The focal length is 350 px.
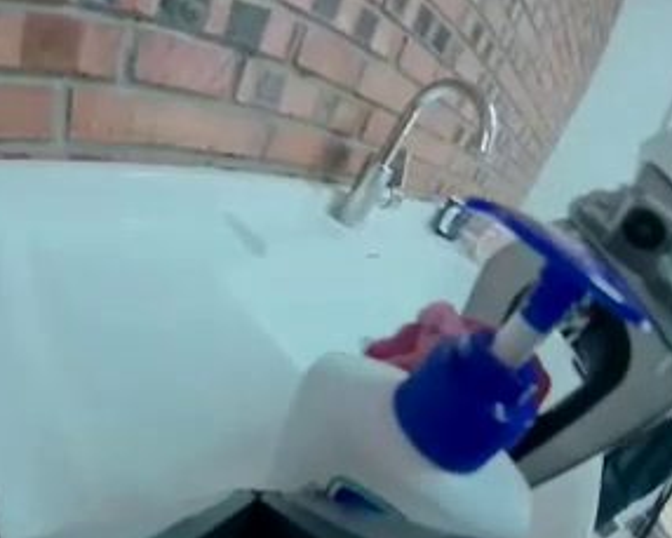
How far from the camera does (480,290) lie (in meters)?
0.158

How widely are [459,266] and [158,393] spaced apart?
699 millimetres

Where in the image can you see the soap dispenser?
(428, 417)

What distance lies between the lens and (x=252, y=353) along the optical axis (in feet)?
0.874

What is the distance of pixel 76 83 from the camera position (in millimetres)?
248

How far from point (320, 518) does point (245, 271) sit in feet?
0.951

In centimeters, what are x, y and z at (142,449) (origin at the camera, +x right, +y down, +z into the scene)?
(-9.9, 9.4, 15.0)

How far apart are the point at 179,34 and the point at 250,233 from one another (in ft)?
0.727

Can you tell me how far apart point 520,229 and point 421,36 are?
1.961 feet

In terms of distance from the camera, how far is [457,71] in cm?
67.0

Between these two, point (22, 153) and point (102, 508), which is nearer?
point (102, 508)

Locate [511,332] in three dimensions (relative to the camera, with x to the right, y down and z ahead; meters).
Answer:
(0.042, 0.014, 0.083)

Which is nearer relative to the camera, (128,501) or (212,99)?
(128,501)

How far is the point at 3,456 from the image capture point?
93 mm

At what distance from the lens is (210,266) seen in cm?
32.2

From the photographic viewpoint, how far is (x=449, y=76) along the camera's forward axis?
2.177 feet

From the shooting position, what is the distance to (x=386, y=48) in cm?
50.5

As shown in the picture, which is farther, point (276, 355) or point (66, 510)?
point (276, 355)
